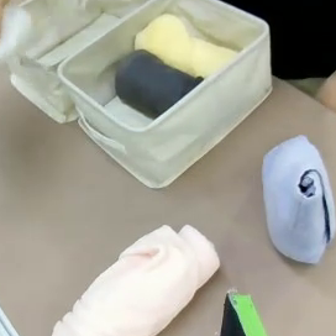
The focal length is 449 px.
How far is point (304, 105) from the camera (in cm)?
69.0
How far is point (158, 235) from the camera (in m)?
0.560
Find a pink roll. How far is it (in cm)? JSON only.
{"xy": [137, 299], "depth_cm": 50.5}
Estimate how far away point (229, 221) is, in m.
0.616
